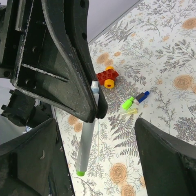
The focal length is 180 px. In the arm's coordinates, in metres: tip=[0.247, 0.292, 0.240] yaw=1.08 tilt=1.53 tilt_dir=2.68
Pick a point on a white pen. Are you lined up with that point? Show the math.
White pen: pixel (86, 143)
Going straight down, the gripper lands at: (95, 121)
Error right in the image ~ -0.008 m
Error up in the image ~ -0.017 m
Image right, in the arm's axes = (cos(yaw), sin(yaw)) = (cos(1.08), sin(1.08)) = (0.471, 0.882)
Image up, in the arm's axes = (-sin(yaw), cos(yaw)) = (-0.882, 0.471)
Move = error right * image right + error up * image up = -0.008 * (0.471, 0.882) + (-0.017) * (-0.882, 0.471) = (0.011, -0.015) m
Target = tip + move = (0.247, 0.292) + (0.011, -0.015) = (0.258, 0.277) m
Distance to move = sqrt(0.011**2 + (-0.015)**2) = 0.019 m
Lined up (within 0.02 m)? 0.019 < 0.02, so yes
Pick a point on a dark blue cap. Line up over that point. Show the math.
Dark blue cap: pixel (142, 96)
Going straight down, the gripper lands at: (95, 121)
Error right in the image ~ -0.013 m (as if seen from straight overhead; perspective puts the point's pixel right of the landing spot)
Error up in the image ~ 0.177 m
Image right, in the arm's axes = (cos(yaw), sin(yaw)) = (cos(1.08), sin(1.08)) = (0.471, 0.882)
Image up, in the arm's axes = (-sin(yaw), cos(yaw)) = (-0.882, 0.471)
Move = error right * image right + error up * image up = -0.013 * (0.471, 0.882) + 0.177 * (-0.882, 0.471) = (-0.162, 0.072) m
Target = tip + move = (0.247, 0.292) + (-0.162, 0.072) = (0.085, 0.364) m
Distance to move = sqrt((-0.162)**2 + 0.072**2) = 0.177 m
Lined up before moving (within 0.02 m)? 0.177 >= 0.02, so no
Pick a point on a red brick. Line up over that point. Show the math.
Red brick: pixel (108, 75)
Going straight down, the gripper lands at: (95, 121)
Error right in the image ~ -0.088 m (as if seen from straight overhead; perspective puts the point's pixel right of the landing spot)
Error up in the image ~ 0.267 m
Image right, in the arm's axes = (cos(yaw), sin(yaw)) = (cos(1.08), sin(1.08)) = (0.471, 0.882)
Image up, in the arm's axes = (-sin(yaw), cos(yaw)) = (-0.882, 0.471)
Move = error right * image right + error up * image up = -0.088 * (0.471, 0.882) + 0.267 * (-0.882, 0.471) = (-0.277, 0.048) m
Target = tip + move = (0.247, 0.292) + (-0.277, 0.048) = (-0.030, 0.340) m
Distance to move = sqrt((-0.277)**2 + 0.048**2) = 0.281 m
Lined up before moving (within 0.02 m)? 0.281 >= 0.02, so no
